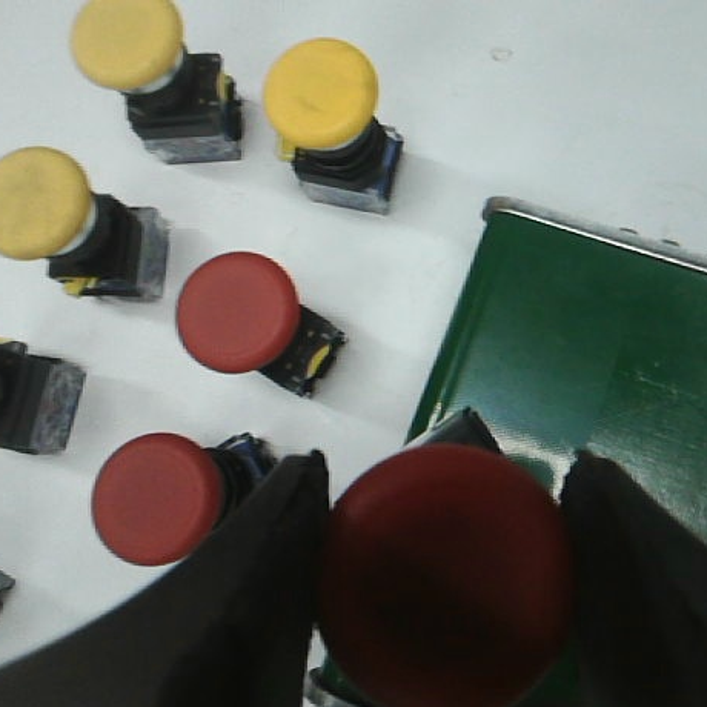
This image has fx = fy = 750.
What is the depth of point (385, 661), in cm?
10.1
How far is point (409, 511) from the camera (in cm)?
10.4
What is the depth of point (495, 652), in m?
0.10
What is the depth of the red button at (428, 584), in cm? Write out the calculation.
True size ≈ 3.5 cm
Opposite edges: (320, 584), (570, 584)
Size in pixels = 570 - 320 = 250 px
Depth = focal length × true size / size in pixels = 750 × 3.5 / 250 = 10.5 cm
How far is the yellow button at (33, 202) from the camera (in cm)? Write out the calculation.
True size ≈ 3.7 cm
Opposite edges: (33, 148), (33, 258)
Size in pixels = 258 - 148 = 110 px
Depth = focal length × true size / size in pixels = 750 × 3.7 / 110 = 25.2 cm
